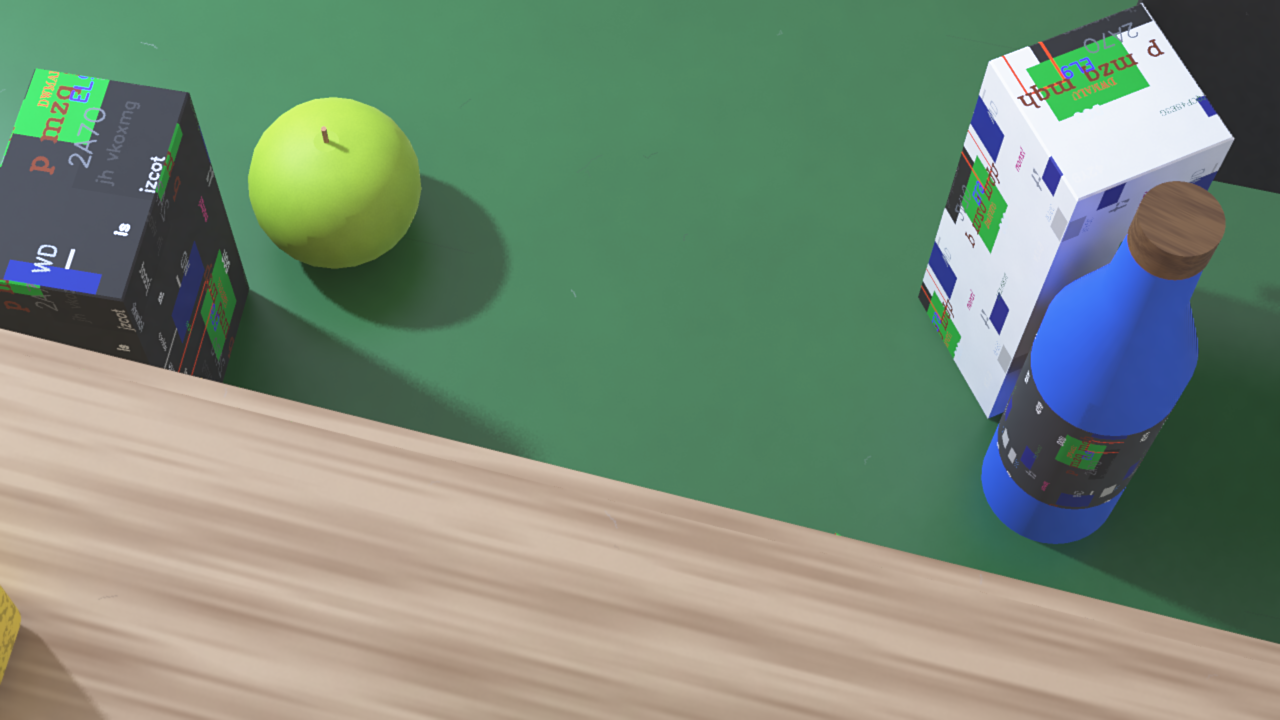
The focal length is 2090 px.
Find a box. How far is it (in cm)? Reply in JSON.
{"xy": [117, 227], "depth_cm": 78.5}
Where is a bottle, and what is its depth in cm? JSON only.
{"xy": [1104, 373], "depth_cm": 77.8}
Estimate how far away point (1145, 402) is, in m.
0.786
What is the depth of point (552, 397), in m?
0.938
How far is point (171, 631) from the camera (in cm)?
36.7
